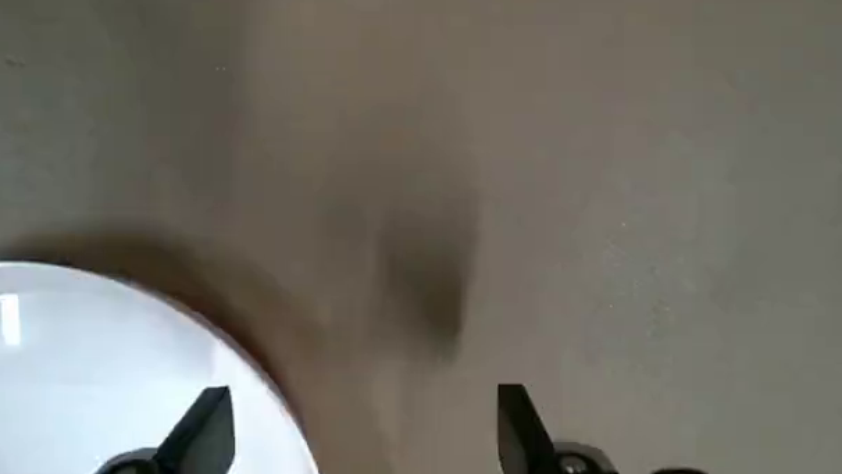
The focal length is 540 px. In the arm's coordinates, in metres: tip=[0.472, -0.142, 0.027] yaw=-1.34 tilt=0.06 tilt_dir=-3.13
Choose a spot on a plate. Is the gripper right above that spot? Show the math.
Plate: at (78, 367)
Going straight down, the gripper lands at: (374, 361)
Gap right in the picture: about -0.100 m
Gap up in the picture: about -0.002 m
Picture right, in the arm's axes = (cos(yaw), sin(yaw)) = (cos(-1.34), sin(-1.34)) = (0.229, -0.973)
Picture up, in the arm's axes = (-sin(yaw), cos(yaw)) = (0.973, 0.229)
Move = gap right * picture right + gap up * picture up = -0.100 * (0.229, -0.973) + (-0.002) * (0.973, 0.229) = (-0.025, 0.097) m
Target = tip + move = (0.472, -0.142) + (-0.025, 0.097) = (0.447, -0.045) m
Length of the move = sqrt((-0.025)^2 + 0.097^2) = 0.100 m
Lined up (within 0.02 m)? 0.100 >= 0.02, so no
